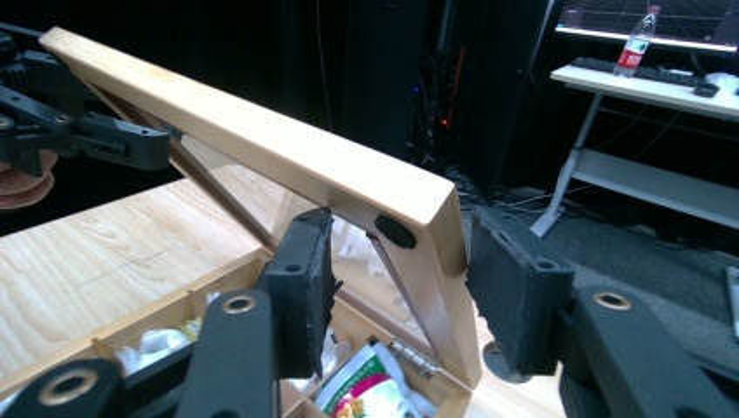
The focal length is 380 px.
**Question:** From the camera's point of view, is the spot at (535, 323) or the spot at (380, 37) farther away? Tell me briefly.
**Answer:** I'd go with the spot at (380, 37).

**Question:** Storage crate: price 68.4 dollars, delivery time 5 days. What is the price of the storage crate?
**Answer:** 68.4 dollars

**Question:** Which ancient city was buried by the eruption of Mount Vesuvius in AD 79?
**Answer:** Pompeii

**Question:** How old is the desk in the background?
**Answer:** The photo can't show how old the desk is.

**Question:** distance from camera to the spot at (499, 265)? Tell me briefly.
**Answer:** Roughly 0.08 m.

**Question:** Distance of the bottle at (638, 40) from the lens? Tell me briefly.
**Answer:** I'd estimate 1.25 m.

**Question:** how far is the bottle at (638, 40) from the spot at (586, 162) in real life
Tell me briefly.
**Answer:** Looks like 0.59 m.

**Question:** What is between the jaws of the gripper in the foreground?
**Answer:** The corner of a wooden box lid

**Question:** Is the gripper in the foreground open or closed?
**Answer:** The gripper is open, with its two jaws apart.

